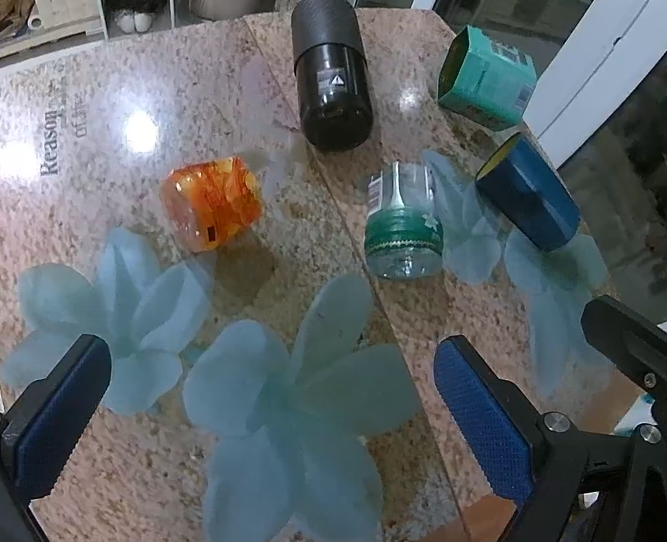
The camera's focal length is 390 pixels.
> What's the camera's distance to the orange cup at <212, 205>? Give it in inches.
9.9
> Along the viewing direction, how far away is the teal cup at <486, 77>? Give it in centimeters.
36.4
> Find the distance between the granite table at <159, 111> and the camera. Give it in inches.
13.3
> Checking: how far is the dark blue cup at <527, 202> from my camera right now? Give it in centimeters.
35.9
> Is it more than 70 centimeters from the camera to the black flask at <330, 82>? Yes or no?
No.
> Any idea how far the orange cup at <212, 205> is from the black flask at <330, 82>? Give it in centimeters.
15.8
